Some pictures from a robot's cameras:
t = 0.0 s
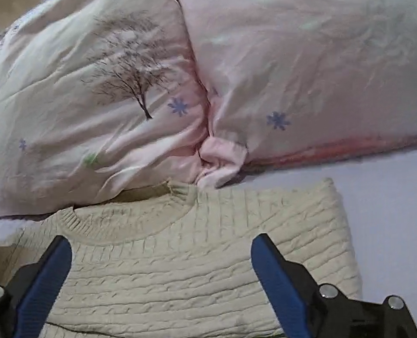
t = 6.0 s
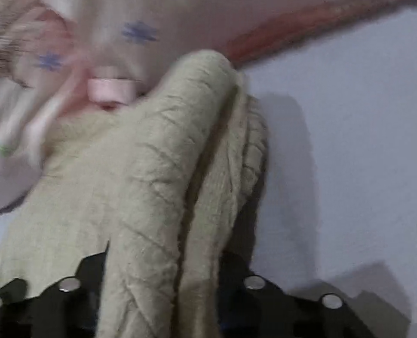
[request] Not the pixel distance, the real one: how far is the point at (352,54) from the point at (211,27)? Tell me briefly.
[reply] Close to 10.2 cm.
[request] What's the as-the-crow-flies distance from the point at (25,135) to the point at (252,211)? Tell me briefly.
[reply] My estimate is 26.2 cm.
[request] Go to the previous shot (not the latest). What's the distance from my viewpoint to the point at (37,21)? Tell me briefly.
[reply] 26.8 cm.
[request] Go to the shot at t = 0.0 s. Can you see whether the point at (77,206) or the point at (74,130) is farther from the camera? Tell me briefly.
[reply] Farther: the point at (77,206)
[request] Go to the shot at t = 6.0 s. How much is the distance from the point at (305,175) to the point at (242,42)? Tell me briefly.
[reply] Approximately 11.3 cm.
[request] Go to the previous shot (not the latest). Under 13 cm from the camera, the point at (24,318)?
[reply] Yes
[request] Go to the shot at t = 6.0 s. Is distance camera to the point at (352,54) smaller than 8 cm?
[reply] No
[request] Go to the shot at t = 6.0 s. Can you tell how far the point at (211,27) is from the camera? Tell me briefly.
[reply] Close to 17.1 cm.
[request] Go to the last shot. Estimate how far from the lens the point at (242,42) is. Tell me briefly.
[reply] 18.7 cm.
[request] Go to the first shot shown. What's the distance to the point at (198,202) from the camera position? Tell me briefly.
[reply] Estimated at 30.6 cm.
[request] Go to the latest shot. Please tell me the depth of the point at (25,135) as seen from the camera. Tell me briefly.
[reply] 24.9 cm from the camera.
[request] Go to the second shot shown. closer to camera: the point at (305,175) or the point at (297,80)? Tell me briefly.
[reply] The point at (305,175) is nearer the lens.
